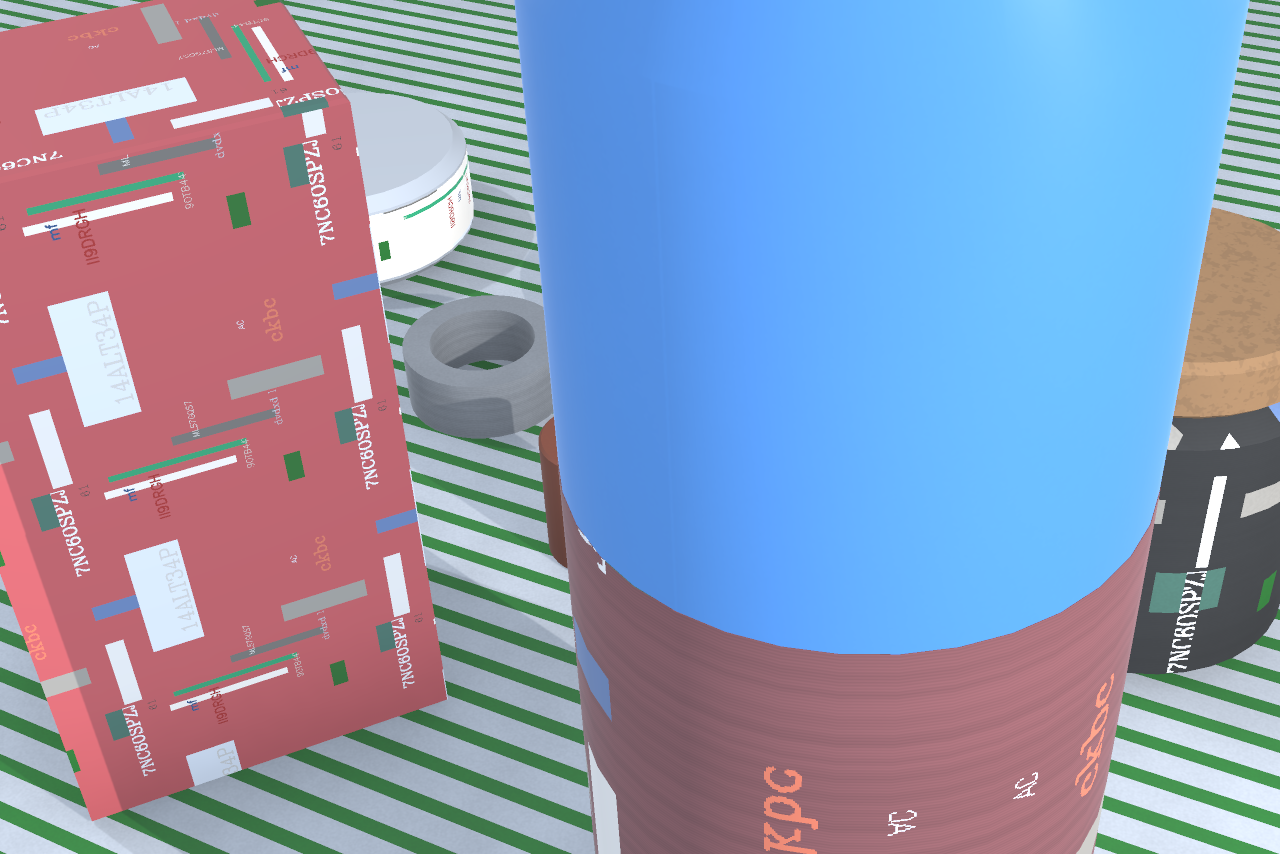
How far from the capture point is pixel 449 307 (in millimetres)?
534

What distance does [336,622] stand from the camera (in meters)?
0.399

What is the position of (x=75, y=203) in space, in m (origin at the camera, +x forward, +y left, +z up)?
(0.316, 0.104, 0.041)

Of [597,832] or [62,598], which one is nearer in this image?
[597,832]

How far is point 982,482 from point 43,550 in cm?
22.4

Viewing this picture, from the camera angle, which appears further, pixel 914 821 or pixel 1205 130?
pixel 914 821

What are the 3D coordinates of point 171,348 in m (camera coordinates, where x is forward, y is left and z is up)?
(0.341, 0.093, 0.016)

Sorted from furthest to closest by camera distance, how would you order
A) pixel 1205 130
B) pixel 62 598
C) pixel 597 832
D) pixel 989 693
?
pixel 62 598 → pixel 597 832 → pixel 989 693 → pixel 1205 130

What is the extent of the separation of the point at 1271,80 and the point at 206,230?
48.2 cm

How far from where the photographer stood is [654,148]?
0.186 m

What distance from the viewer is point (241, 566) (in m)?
0.379

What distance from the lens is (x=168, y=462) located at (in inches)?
14.01

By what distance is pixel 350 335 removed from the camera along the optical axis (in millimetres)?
357

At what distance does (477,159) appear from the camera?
647 mm

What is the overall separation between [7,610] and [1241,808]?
317 mm

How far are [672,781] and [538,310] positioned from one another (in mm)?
295

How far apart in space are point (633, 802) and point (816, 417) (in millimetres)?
91

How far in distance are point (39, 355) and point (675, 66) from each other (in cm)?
19.4

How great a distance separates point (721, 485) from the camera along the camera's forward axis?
21.0 cm

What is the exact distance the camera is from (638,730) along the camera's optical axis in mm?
252

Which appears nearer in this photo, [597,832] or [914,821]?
[914,821]

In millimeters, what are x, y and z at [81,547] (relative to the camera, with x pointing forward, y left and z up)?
(359, 117, -25)

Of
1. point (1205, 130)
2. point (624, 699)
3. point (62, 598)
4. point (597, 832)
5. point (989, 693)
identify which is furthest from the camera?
point (62, 598)
